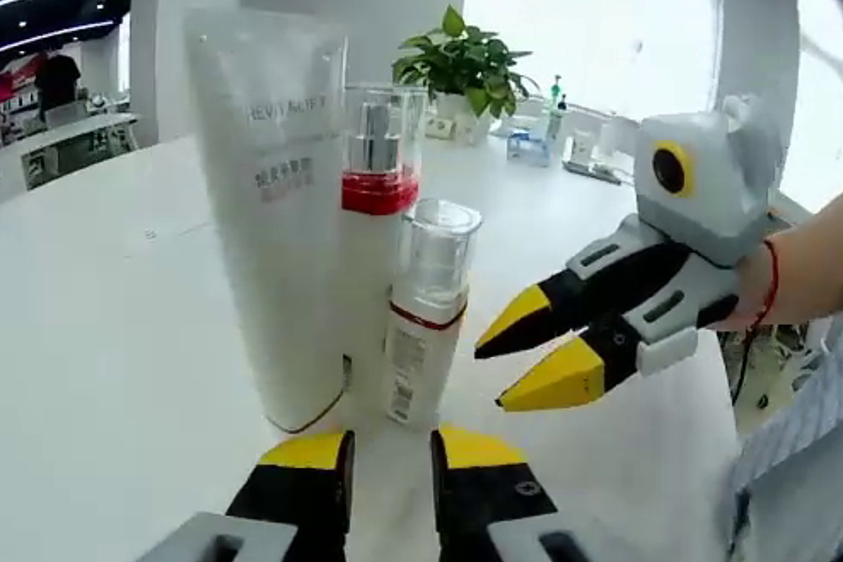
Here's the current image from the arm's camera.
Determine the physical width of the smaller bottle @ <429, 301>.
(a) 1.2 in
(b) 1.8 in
a
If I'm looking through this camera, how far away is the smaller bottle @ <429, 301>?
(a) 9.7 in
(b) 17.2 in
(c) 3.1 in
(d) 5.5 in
d
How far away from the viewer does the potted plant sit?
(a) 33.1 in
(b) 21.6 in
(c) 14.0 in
a
